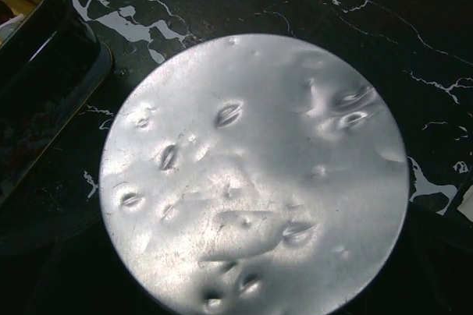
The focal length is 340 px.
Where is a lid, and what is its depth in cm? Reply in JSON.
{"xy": [254, 177], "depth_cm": 8.5}
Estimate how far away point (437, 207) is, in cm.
15.3
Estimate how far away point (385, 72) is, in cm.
17.2
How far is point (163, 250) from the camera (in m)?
0.08
